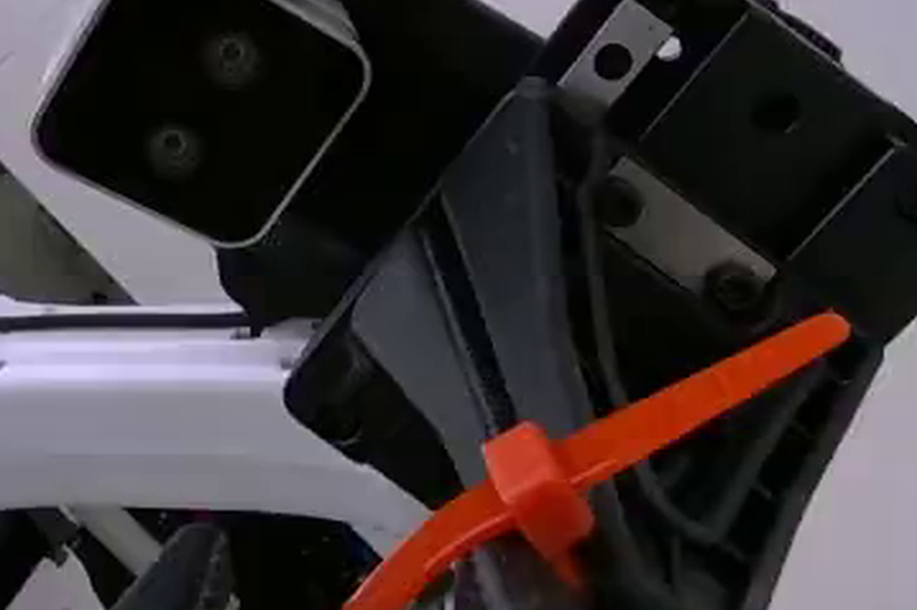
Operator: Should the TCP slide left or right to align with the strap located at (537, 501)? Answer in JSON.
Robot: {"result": "right"}
